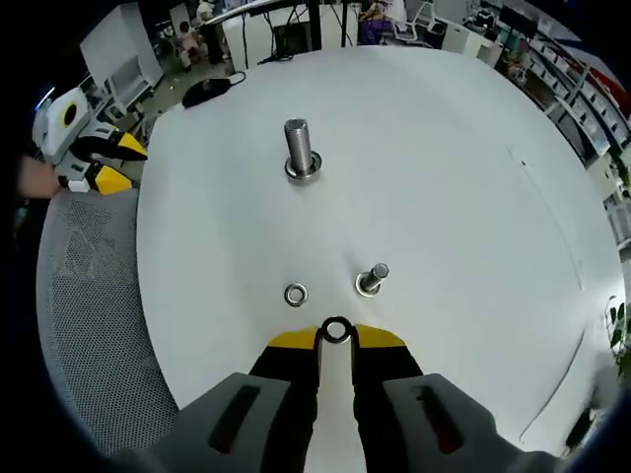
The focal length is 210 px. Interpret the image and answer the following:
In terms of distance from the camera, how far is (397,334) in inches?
6.05

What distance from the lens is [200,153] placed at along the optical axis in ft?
0.781

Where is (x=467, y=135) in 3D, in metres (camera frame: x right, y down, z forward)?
(0.215, -0.155, 0.241)

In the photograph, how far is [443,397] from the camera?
1.71 inches

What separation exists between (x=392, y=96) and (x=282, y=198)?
253mm

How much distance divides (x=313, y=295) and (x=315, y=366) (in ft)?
0.319

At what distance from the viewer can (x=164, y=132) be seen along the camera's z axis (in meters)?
0.277

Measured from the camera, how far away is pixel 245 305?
0.166 metres

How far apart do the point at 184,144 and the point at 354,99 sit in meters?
0.277

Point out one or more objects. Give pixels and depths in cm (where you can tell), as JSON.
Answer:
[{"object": "white table", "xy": [444, 177], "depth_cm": 21.0}, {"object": "grey mesh chair", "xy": [89, 325]}, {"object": "threaded stud", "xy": [298, 148], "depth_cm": 16.9}, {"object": "short bolt", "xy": [372, 279]}, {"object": "small washer", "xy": [335, 329]}]

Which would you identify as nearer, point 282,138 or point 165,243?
point 165,243

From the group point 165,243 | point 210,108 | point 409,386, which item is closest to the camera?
point 409,386

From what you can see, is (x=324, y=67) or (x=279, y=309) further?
(x=324, y=67)

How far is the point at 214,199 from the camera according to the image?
8.15 inches

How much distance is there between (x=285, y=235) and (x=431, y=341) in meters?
0.164

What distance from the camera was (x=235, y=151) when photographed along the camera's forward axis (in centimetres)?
23.3

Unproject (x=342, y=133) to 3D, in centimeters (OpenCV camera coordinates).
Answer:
(1.7, -12.6, 23.6)

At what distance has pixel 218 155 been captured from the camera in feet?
0.764
